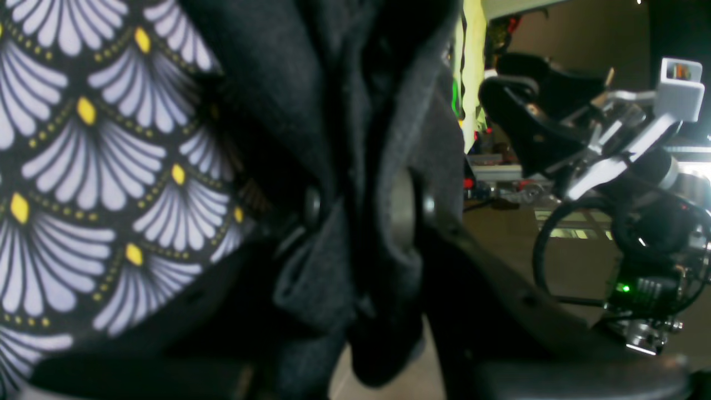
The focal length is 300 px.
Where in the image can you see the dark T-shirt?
(328, 111)

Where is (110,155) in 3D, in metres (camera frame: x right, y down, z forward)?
(-0.061, -0.012, 0.073)

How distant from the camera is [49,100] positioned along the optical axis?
0.063m

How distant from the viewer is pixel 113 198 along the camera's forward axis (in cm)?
7.3

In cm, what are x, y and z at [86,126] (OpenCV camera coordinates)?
(-6.3, -1.8, 6.9)

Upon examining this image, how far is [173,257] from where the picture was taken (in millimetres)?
87

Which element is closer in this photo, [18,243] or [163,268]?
[18,243]

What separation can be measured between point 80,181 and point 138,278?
28 millimetres

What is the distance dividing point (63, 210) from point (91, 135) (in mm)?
18

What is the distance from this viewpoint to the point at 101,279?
0.234ft

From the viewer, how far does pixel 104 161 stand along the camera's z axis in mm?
72

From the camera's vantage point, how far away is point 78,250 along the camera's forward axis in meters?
0.067

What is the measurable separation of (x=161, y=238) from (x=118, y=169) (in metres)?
0.021

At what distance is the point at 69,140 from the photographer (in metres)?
0.066

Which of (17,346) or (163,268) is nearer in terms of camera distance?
(17,346)

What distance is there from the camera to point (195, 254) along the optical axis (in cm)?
9.3
